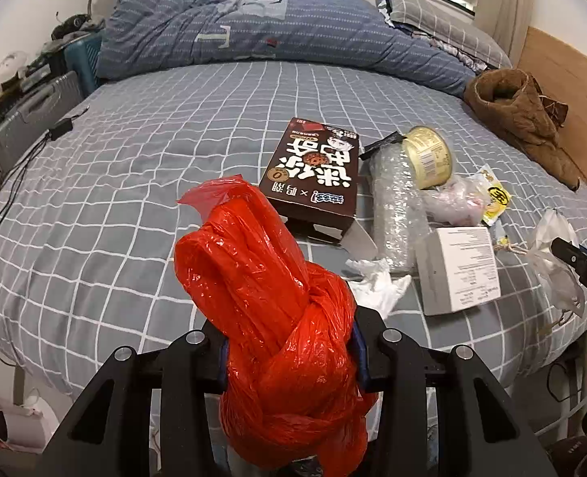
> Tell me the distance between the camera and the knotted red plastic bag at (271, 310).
80 mm.
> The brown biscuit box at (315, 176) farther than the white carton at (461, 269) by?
66 mm.
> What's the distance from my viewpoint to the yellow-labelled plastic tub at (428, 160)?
248 mm.
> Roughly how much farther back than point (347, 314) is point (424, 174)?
165 mm.
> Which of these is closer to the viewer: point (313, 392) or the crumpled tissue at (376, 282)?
Point (313, 392).
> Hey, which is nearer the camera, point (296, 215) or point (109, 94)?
Point (296, 215).
